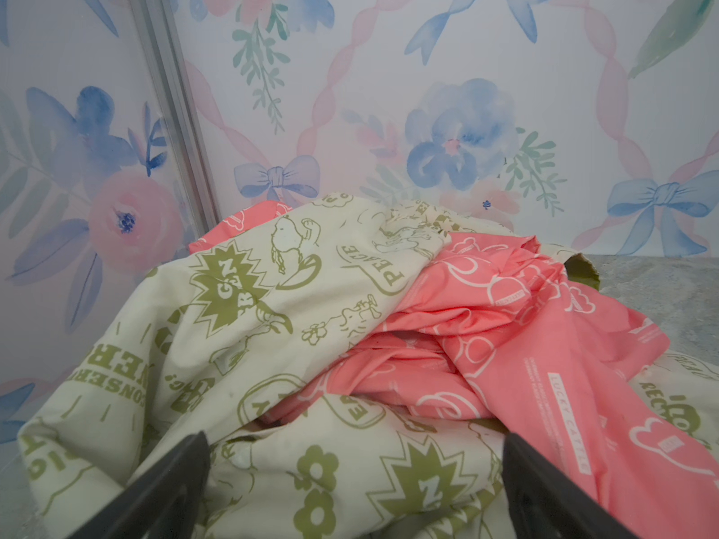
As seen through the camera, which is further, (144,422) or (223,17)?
(223,17)

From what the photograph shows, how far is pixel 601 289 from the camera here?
379 mm

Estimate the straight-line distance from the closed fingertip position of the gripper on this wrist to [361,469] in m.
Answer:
0.035

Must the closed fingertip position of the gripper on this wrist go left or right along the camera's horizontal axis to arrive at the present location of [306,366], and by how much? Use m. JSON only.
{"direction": "left", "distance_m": 0.025}

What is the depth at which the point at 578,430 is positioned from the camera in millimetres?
137

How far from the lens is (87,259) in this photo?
0.324 metres

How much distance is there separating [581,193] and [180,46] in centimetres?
59.8

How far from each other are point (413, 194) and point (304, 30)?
0.251m

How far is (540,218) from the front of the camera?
1.541 feet

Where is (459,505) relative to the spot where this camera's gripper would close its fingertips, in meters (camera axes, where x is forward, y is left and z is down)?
(0.039, -0.047, 0.044)

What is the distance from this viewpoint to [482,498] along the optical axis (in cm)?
13.3

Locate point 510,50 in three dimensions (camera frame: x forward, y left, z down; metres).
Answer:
(0.384, -0.186, -0.254)

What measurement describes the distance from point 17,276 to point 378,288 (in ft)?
1.077

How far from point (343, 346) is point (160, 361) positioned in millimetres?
103

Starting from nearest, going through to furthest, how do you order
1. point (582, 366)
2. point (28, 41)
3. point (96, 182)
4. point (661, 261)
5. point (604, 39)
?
point (582, 366)
point (28, 41)
point (96, 182)
point (604, 39)
point (661, 261)

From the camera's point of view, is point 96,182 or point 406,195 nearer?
point 96,182

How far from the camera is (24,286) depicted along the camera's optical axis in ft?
0.874

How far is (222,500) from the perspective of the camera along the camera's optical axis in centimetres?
13.9

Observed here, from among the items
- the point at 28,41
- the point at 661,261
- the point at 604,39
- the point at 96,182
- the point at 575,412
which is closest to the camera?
the point at 575,412

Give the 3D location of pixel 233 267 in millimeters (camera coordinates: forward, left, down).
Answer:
(204, 86, -1)

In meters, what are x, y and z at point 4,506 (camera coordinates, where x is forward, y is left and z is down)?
(0.186, 0.231, 0.144)

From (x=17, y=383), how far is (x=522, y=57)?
0.627 m

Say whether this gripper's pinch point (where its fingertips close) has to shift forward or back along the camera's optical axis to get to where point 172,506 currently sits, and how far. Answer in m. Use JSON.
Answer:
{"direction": "back", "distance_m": 0.019}

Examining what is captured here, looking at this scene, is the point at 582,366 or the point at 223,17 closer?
the point at 582,366

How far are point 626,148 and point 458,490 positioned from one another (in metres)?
0.494

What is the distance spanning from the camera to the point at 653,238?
1.533 feet

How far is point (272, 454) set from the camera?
129 mm
